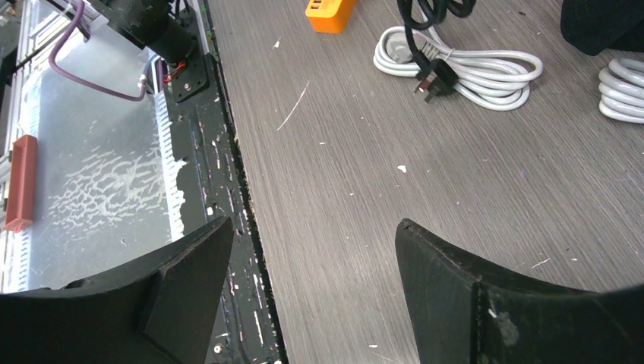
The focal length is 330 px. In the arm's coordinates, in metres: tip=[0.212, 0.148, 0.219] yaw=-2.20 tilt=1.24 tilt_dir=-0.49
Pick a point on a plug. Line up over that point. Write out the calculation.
Plug: at (437, 77)
Where the gripper would land: (391, 266)
Error right in the picture: about 0.066 m
Error up in the picture: about 0.184 m
Picture right, in the arm's axes = (cos(yaw), sin(yaw)) = (cos(-2.20), sin(-2.20)) = (-0.589, -0.808)
Picture up, in the arm's axes = (-sin(yaw), cos(yaw)) = (0.808, -0.589)
Move = error right * picture right + error up * picture up = 0.066 * (-0.589, -0.808) + 0.184 * (0.808, -0.589) = (0.110, -0.162) m
Goal = tip + move = (0.212, 0.148) + (0.110, -0.162) = (0.322, -0.014) m
Distance to move = sqrt(0.110^2 + (-0.162)^2) = 0.196 m
Lined up before the move (within 0.02 m)? 0.196 >= 0.02, so no
